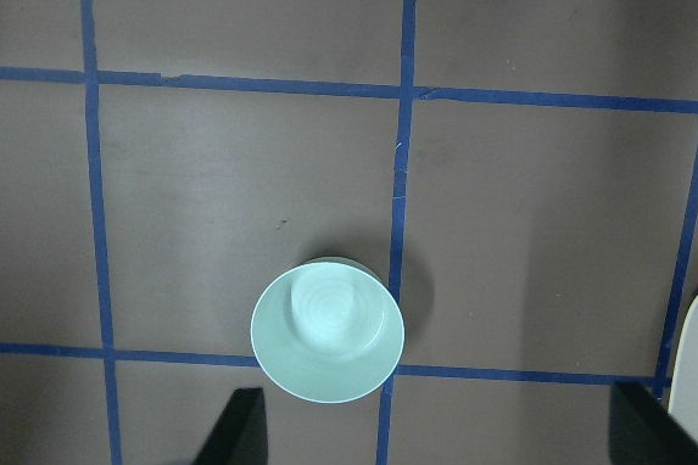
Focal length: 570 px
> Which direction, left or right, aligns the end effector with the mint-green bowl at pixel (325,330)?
From the hand's current position, the mint-green bowl is to the left.
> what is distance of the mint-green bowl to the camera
The estimated depth of the mint-green bowl from the camera is 49.4 cm.
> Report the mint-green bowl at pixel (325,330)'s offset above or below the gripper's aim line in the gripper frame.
The up/down move of the end effector in its own frame that lines it up with the mint-green bowl at pixel (325,330) is 9.5 cm down.
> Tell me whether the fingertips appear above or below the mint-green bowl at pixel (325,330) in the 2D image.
The fingertips appear below the mint-green bowl at pixel (325,330) in the 2D image.
